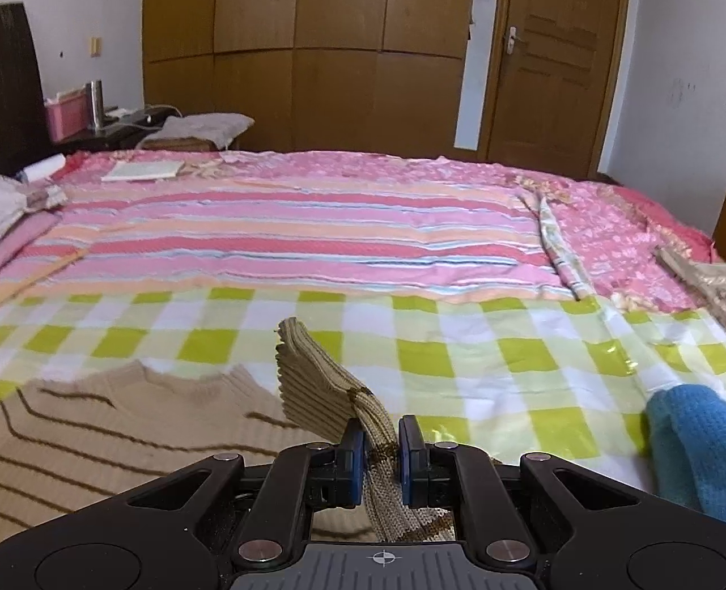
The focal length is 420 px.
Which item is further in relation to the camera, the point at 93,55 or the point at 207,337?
the point at 93,55

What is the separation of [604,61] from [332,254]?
274.2cm

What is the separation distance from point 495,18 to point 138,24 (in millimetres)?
2042

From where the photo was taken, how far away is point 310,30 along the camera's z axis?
176.6 centimetres

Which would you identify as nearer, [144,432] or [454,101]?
[144,432]

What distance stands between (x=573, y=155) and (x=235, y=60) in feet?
7.273

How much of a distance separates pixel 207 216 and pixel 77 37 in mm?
1440

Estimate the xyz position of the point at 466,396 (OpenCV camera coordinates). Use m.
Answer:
(0.094, 0.092, 0.372)

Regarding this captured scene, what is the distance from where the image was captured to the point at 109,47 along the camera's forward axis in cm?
149.1

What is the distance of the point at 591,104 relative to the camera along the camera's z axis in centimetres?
235.8

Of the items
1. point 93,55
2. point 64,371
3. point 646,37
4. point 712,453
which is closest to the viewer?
point 712,453

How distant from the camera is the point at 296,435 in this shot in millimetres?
313

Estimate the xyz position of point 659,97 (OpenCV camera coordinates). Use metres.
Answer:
(1.767, -1.246, 1.903)

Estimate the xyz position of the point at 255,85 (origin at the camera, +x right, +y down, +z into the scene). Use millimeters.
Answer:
(-550, -1062, 1907)

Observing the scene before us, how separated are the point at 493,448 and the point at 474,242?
39.9cm

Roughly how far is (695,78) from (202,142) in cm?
242.5

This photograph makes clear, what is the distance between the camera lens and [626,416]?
1.137ft

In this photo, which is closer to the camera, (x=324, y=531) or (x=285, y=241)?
(x=324, y=531)

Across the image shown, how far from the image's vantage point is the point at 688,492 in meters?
0.219

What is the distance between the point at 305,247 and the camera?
2.029ft

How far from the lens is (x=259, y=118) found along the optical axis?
199.7cm

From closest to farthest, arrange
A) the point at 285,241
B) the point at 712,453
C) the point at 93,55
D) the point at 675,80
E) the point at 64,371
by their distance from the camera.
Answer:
1. the point at 712,453
2. the point at 64,371
3. the point at 285,241
4. the point at 93,55
5. the point at 675,80

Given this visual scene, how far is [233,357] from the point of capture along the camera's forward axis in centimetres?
39.8
